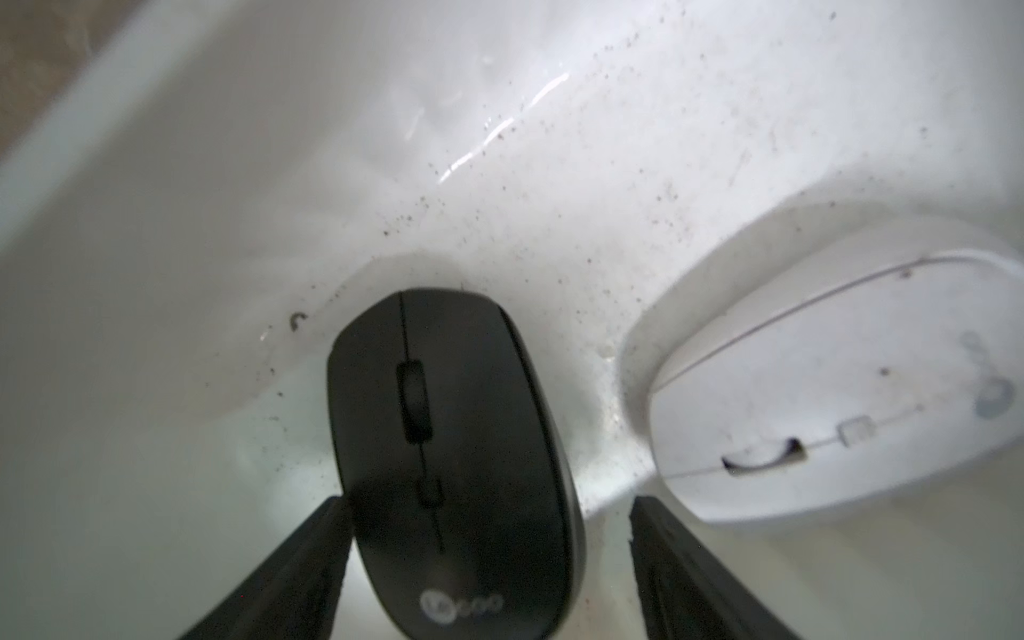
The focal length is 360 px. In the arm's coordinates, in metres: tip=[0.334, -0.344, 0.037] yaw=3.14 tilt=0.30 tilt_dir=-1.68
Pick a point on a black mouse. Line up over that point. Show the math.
Black mouse: pixel (449, 460)
Going straight down, the gripper lands at: (496, 513)
Error right in the image: about -0.011 m
Error up in the image: about 0.018 m
Image right, in the arm's axes = (cos(yaw), sin(yaw)) = (cos(3.14), sin(3.14)) = (-1.000, 0.002)
Image up, in the arm's axes = (-sin(yaw), cos(yaw)) = (-0.002, -1.000)
Move = error right * image right + error up * image up = -0.011 * (-1.000, 0.002) + 0.018 * (-0.002, -1.000) = (0.011, -0.018) m
New position = tip + move = (0.334, -0.344) + (0.011, -0.018) = (0.345, -0.362) m
Distance to move = sqrt(0.011^2 + (-0.018)^2) = 0.021 m
Lined up before the move (within 0.02 m)? 0.021 >= 0.02, so no
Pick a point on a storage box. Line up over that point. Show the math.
Storage box: pixel (498, 139)
Going straight down, the gripper lands at: (496, 513)
Error right in the image: about 0.002 m
Error up in the image: about 0.090 m
Image right, in the arm's axes = (cos(yaw), sin(yaw)) = (cos(3.14), sin(3.14)) = (-1.000, 0.002)
Image up, in the arm's axes = (-sin(yaw), cos(yaw)) = (-0.002, -1.000)
Move = error right * image right + error up * image up = 0.002 * (-1.000, 0.002) + 0.090 * (-0.002, -1.000) = (-0.002, -0.090) m
New position = tip + move = (0.334, -0.344) + (-0.002, -0.090) = (0.332, -0.434) m
Distance to move = sqrt((-0.002)^2 + (-0.090)^2) = 0.090 m
Lined up before the move (within 0.02 m)? 0.090 >= 0.02, so no
